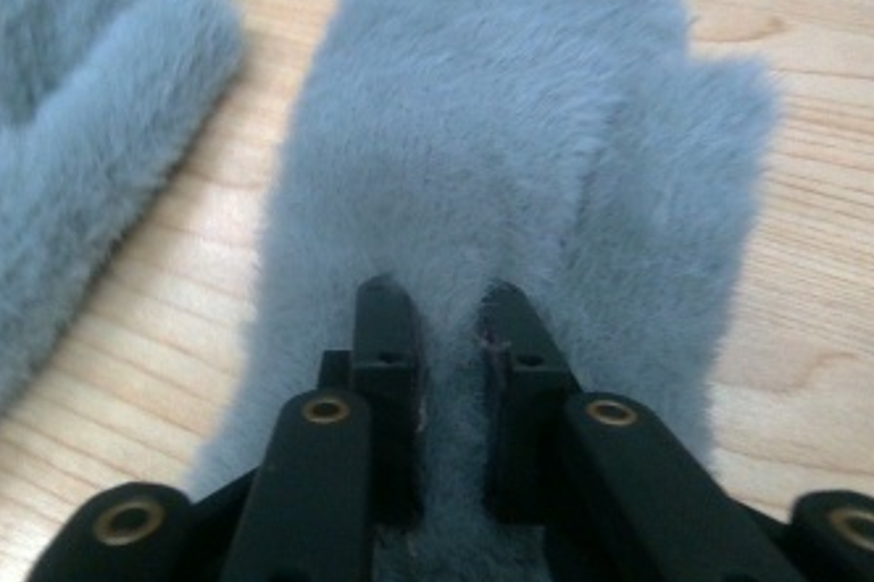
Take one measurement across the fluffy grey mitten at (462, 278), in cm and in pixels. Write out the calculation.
Actual size ≈ 9.4 cm
Endpoints: (269, 223), (712, 351)
Size in the image = √((712 − 269)² + (351 − 223)²) = 461 px
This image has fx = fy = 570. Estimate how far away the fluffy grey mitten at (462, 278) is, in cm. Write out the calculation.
Distance from the camera = focal length × actual size / size in the image = 570 × 9.4 / 461 = 11.6 cm
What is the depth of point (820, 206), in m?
0.139
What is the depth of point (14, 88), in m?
0.123
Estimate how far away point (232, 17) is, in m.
0.142
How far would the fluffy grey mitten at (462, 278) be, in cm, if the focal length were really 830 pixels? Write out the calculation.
Distance from the camera = focal length × actual size / size in the image = 830 × 9.4 / 461 = 16.9 cm
